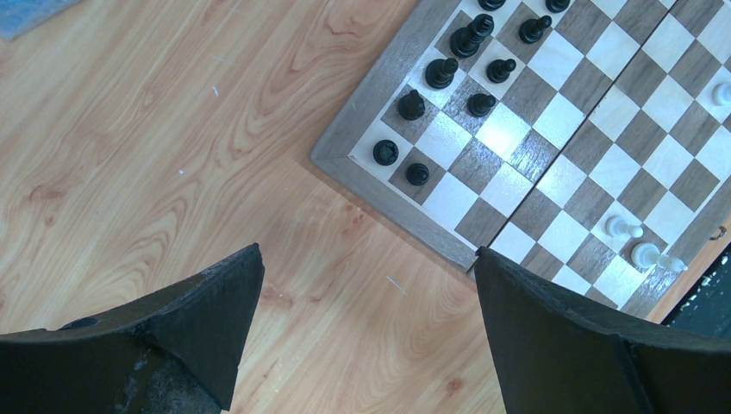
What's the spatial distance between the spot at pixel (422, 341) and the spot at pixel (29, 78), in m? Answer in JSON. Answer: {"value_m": 0.348}
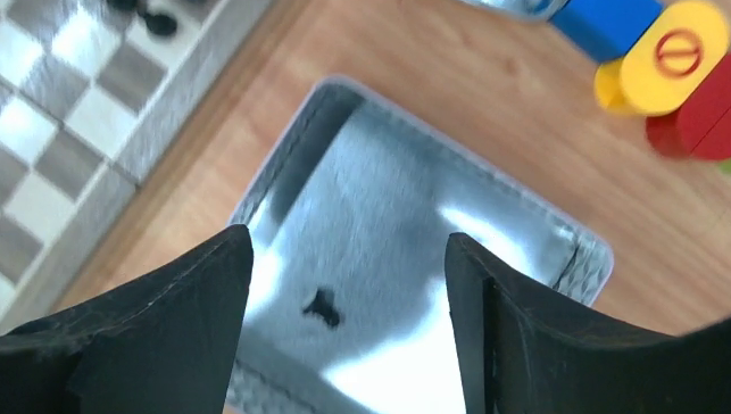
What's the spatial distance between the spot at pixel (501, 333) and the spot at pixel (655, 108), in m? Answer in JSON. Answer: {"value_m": 0.211}
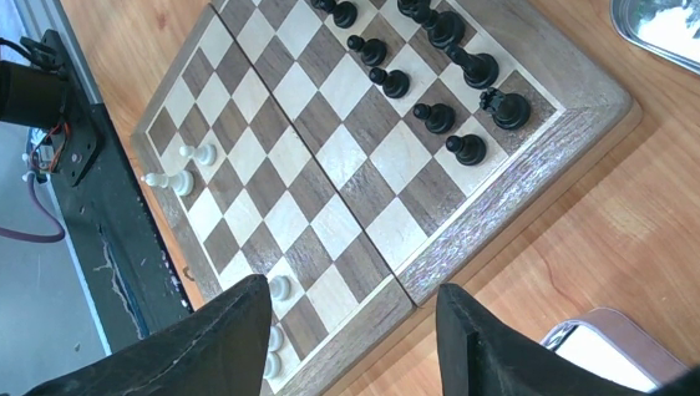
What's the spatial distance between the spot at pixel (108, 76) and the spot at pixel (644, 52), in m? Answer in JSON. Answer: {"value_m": 0.498}
